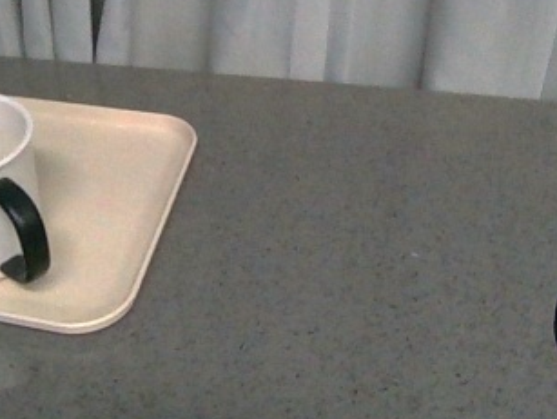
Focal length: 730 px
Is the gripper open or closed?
Can't tell, gripper not clearly visible.
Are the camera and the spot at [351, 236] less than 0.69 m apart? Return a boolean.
True
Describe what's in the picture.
A white mug with a black handle sits on a cream tray at the left of a speckled grey surface, with pale curtain-like folds behind and a bit of something dark at the right edge.
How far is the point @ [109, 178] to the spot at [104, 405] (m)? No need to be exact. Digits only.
0.20
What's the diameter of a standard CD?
A standard CD is 12 cm across.
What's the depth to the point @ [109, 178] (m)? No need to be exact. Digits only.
0.52
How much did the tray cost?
Can't tell the tray's price from a photo.
